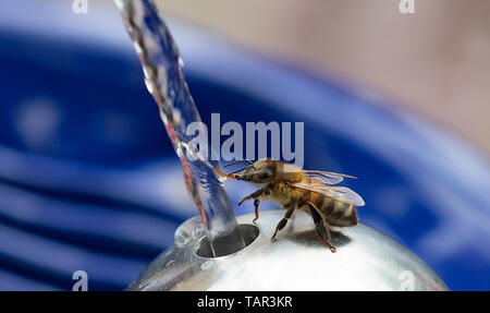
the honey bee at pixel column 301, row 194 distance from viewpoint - 7 cm
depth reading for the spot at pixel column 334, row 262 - 6 cm
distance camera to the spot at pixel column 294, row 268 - 6 cm
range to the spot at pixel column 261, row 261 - 6 cm
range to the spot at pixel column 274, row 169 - 7 cm
